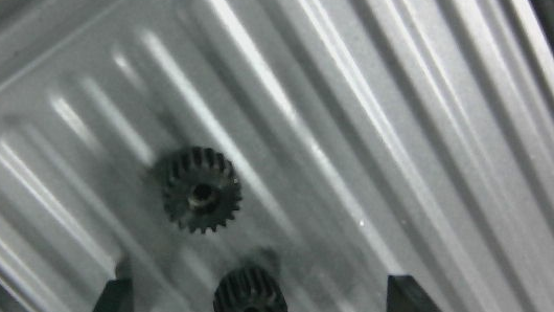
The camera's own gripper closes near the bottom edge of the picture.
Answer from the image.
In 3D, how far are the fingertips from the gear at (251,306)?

2 cm

